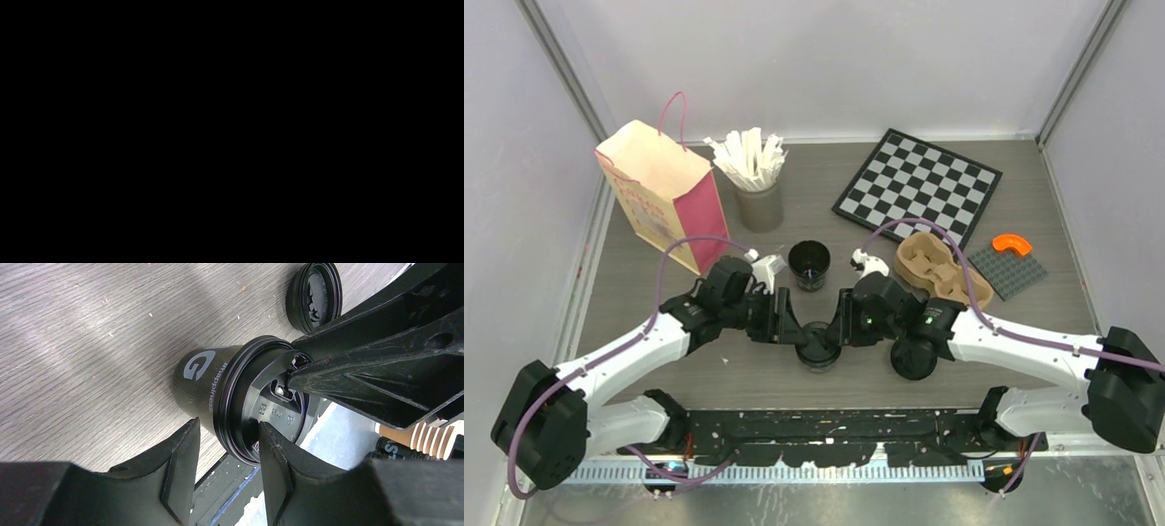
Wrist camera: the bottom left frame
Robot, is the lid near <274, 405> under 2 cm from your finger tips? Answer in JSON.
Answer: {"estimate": false}
